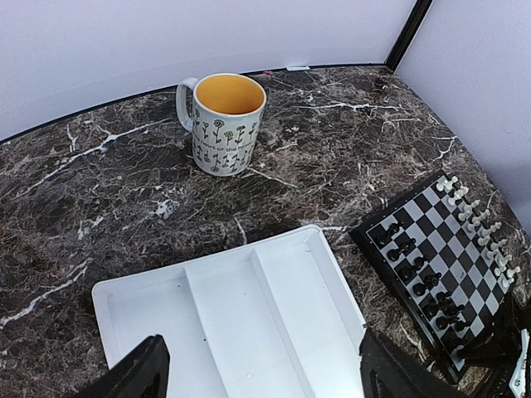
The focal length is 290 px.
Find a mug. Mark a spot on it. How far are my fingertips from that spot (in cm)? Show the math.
Where the fingertips would meet: pixel (265, 350), depth ≈ 9.2 cm
Mug: pixel (227, 99), depth ≈ 36.9 cm
Forward = object depth − fingertip depth = 36.9 − 9.2 = 27.7 cm
Right of the fingertips ≈ -4.4 cm
Down from the fingertips ≈ -19.0 cm
Straight-line distance = √(forward² + right² + down²) = √(27.7² + (-4.4)² + (-19.0)²) = 33.9 cm
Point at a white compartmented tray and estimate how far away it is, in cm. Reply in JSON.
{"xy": [259, 318], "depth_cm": 30.4}
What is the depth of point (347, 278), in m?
0.35
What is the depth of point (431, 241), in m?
0.39
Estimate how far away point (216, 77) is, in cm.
34.3
